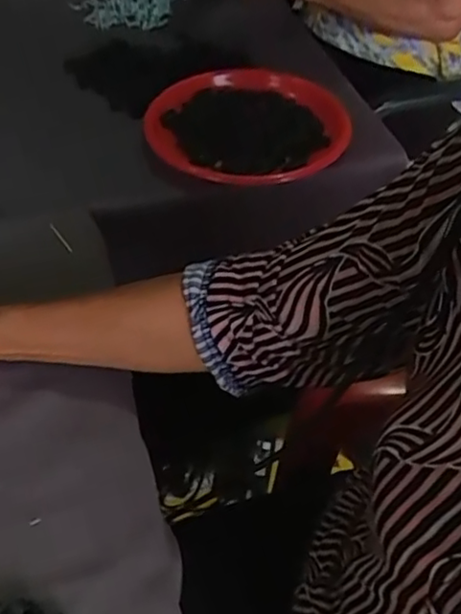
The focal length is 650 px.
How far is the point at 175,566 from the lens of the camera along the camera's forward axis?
41.7cm

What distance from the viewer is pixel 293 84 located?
30.03 inches

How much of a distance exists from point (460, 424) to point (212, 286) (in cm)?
22.0

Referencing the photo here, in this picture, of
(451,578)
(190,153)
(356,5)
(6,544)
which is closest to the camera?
(451,578)

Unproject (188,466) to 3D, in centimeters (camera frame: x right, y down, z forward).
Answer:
(-6.0, 22.8, 91.6)

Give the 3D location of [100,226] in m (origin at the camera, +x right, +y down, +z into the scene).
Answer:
(-0.132, -0.082, 0.666)

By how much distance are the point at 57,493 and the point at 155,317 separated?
140 mm

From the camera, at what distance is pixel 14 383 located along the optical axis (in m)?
0.52

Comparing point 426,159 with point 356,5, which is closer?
point 426,159

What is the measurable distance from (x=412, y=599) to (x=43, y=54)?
80.8 centimetres

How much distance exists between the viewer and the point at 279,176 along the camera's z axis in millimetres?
683

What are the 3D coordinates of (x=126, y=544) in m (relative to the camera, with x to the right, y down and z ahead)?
(-0.069, 0.157, 0.424)

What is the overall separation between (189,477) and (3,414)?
462 mm

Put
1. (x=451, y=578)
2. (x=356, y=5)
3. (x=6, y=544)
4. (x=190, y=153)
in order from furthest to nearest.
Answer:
(x=356, y=5)
(x=190, y=153)
(x=6, y=544)
(x=451, y=578)

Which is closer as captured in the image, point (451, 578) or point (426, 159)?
point (451, 578)

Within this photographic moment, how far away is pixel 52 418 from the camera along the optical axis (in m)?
0.49

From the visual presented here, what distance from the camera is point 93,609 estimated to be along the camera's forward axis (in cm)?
40.0

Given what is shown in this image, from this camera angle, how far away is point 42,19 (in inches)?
36.81

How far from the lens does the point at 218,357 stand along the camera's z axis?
0.46 metres

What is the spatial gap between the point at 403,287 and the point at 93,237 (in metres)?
0.39

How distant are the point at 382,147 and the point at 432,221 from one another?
1.562 ft

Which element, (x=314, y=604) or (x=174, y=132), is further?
(x=174, y=132)

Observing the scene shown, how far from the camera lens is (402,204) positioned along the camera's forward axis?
1.095ft
